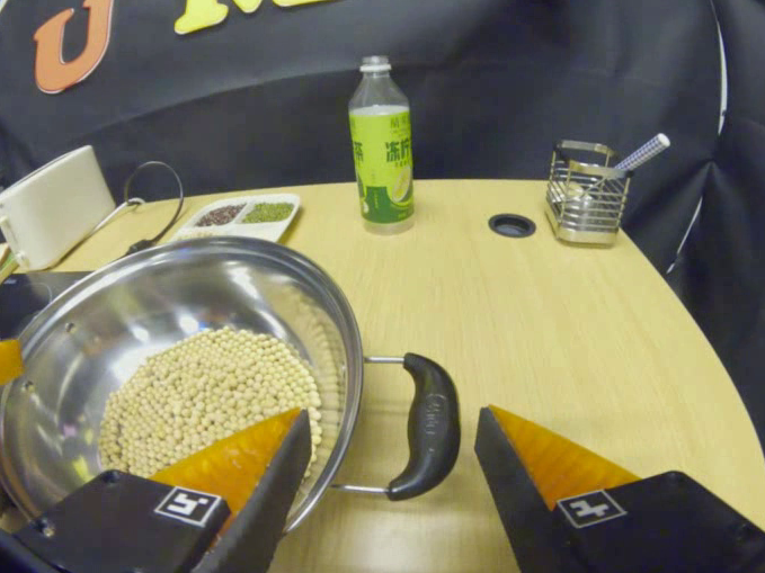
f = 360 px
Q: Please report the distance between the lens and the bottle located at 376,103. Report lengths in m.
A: Looking through the camera, the bottle located at 376,103 is about 0.318 meters away.
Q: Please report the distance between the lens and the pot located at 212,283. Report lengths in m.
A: Looking through the camera, the pot located at 212,283 is about 0.269 meters away.
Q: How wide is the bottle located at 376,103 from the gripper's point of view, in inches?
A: The real-world width of the bottle located at 376,103 is close to 2.3 inches.
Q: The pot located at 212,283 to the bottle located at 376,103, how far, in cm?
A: The Euclidean distance from the pot located at 212,283 to the bottle located at 376,103 measures 24.4 centimeters.
